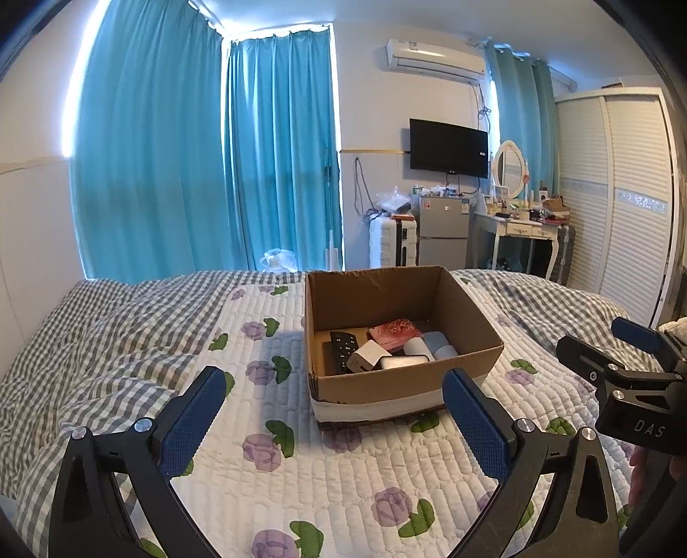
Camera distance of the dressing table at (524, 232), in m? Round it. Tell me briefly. I'd estimate 1.59 m.
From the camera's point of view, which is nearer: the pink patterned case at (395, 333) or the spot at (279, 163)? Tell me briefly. Should be the pink patterned case.
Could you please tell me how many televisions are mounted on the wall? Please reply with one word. One
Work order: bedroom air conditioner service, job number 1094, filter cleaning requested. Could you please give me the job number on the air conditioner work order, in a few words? Job number 1094
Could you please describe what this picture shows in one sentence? An open cardboard box holding several small items sits on a bed with a floral quilted cover, with black gripper jaws in front and a bedroom with curtains, a television, a small fridge and a dressing table behind.
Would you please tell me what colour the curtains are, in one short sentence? The curtains are blue.
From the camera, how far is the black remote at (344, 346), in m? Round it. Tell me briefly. About 0.37 m.
